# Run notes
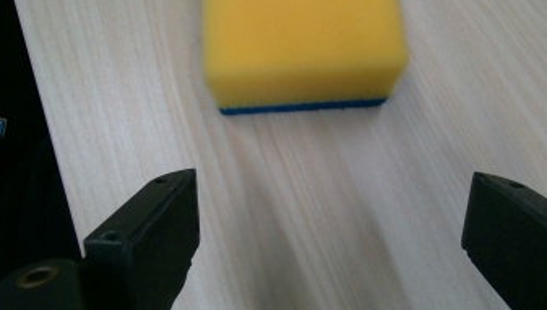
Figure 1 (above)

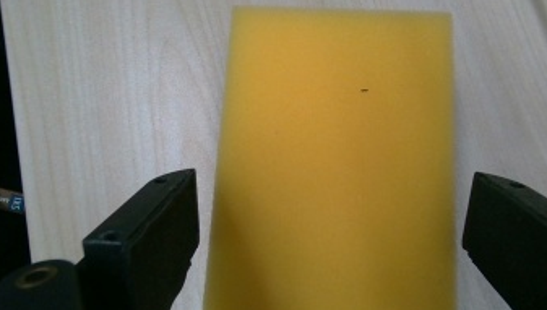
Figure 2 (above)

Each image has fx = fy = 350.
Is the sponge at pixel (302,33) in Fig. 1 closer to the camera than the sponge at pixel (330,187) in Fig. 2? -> no
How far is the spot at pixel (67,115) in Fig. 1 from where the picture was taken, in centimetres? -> 15.2
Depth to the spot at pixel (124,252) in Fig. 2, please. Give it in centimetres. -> 6.3
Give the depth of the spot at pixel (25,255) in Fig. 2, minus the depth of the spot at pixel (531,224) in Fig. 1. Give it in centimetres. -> 18.0
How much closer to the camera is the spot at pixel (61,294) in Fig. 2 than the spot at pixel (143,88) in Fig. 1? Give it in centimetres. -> 9.7
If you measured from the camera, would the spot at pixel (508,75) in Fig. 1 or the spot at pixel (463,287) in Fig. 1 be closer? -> spot at pixel (463,287) in Fig. 1
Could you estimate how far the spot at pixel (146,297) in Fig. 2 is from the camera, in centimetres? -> 6.8
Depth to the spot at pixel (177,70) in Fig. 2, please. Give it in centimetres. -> 15.0
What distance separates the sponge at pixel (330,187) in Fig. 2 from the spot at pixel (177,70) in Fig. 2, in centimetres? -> 9.7
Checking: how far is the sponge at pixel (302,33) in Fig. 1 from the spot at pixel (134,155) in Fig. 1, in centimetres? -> 8.2
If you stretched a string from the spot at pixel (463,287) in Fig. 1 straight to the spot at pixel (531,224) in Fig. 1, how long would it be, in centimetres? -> 7.2
